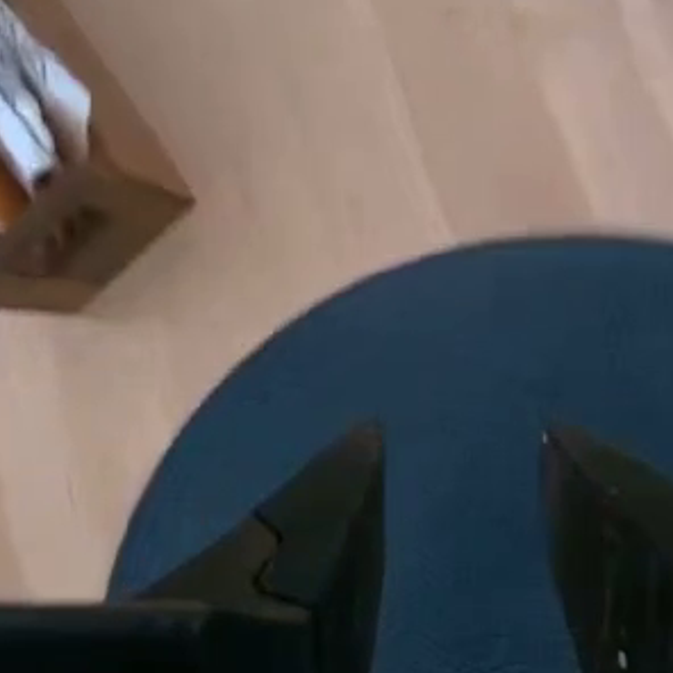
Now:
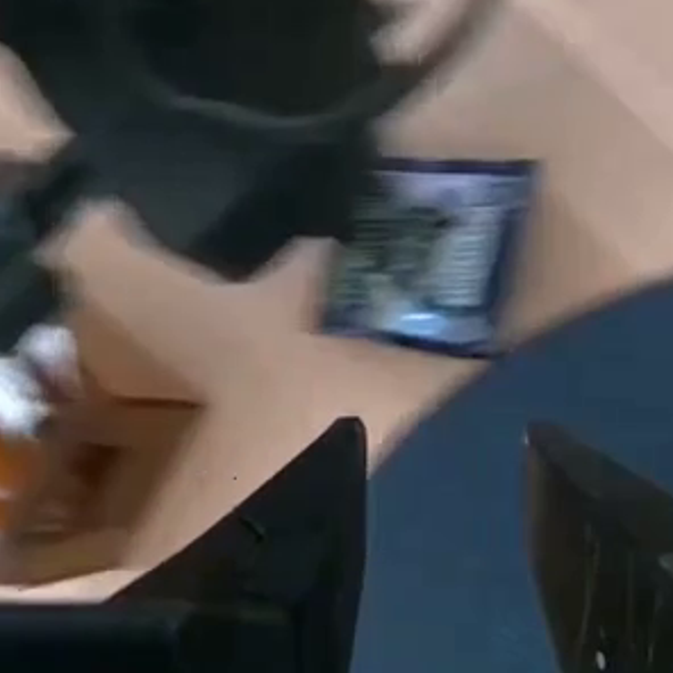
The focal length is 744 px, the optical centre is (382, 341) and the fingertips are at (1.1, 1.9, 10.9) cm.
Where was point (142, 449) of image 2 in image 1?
[125, 223]
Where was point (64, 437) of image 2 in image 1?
[60, 193]
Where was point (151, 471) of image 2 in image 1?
[130, 247]
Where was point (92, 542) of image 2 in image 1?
[63, 287]
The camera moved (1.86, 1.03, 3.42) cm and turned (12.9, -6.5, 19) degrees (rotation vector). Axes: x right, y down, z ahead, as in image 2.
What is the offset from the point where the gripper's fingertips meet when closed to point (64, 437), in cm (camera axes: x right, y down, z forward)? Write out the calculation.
Match in image 1: (60, 193)
Lens distortion: small
With the camera's turn undone = (60, 193) rotated by (-12.9, 6.5, -19) degrees = (154, 456)
Parallax in x = 154 - 64 = 90 px
Pixels from centre = 154 - 382 = -228 px
Depth = (focal length * move right - pixels from centre * move ahead) / parallax = (744 * 1.86 - (-228) * 3.42) / 90 = (1383.84 - (-779.76)) / 90 = 2163.6 / 90 = 24.0 cm
Right of the camera = (x - centre x) * depth / focal length = (64 - 382) * 24.0 / 744 = -10.3 cm
Down from the camera = (y - centre y) * depth / focal length = (437 - 341) * 24.0 / 744 = 3.1 cm
Offset = (right, down, depth) - fingertips = (-10.3, 3.1, 24.0) - (1.1, 1.9, 10.9) = (-11.4, 1.2, 13.1) cm
Would the fingertips close on that exact spot? no
